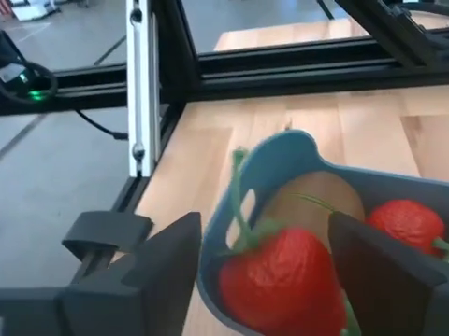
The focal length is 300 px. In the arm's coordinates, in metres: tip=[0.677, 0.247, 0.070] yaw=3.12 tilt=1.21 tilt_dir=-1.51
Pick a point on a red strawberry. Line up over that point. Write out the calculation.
Red strawberry: at (402, 217)
Spot straight below the gripper: (271, 234)
Gap right in the image: about 0.059 m
Gap up in the image: about 0.019 m
Image right, in the arm's axes = (cos(yaw), sin(yaw)) = (cos(3.12), sin(3.12)) = (-1.000, 0.022)
Image up, in the arm's axes = (-sin(yaw), cos(yaw)) = (-0.022, -1.000)
Move = gap right * image right + gap up * image up = 0.059 * (-1.000, 0.022) + 0.019 * (-0.022, -1.000) = (-0.059, -0.018) m
Target = tip + move = (0.677, 0.247) + (-0.059, -0.018) = (0.618, 0.229) m
Distance to move = sqrt((-0.059)^2 + (-0.018)^2) = 0.062 m
Lined up before the move (within 0.02 m)? 0.062 >= 0.02, so no
